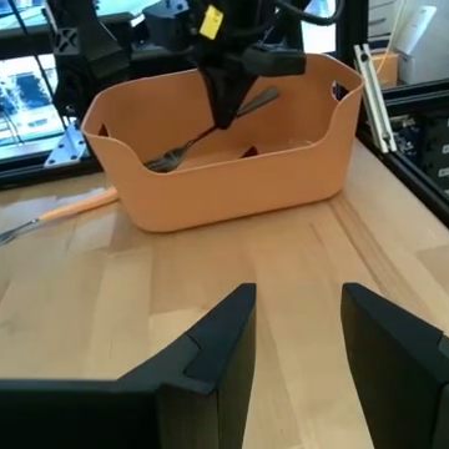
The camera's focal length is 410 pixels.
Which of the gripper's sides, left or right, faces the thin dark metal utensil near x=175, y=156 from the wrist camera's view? left
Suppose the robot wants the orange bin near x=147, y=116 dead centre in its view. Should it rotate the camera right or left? left
